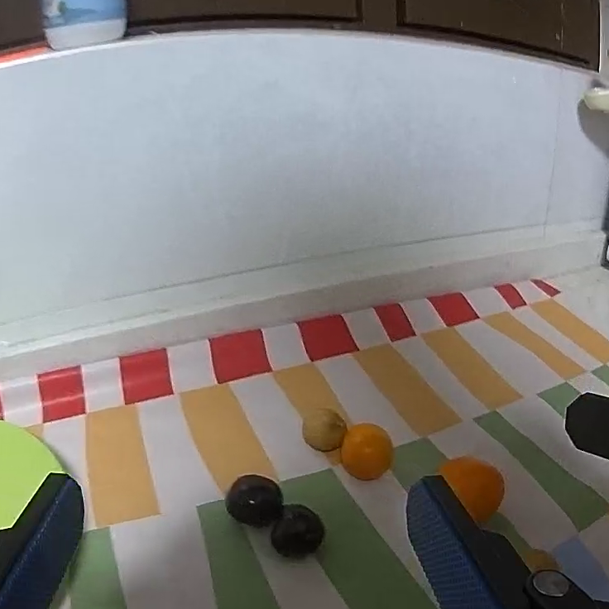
From this photo, how wide is the dark fruit at pixel (x=252, y=496)?
1.1 inches
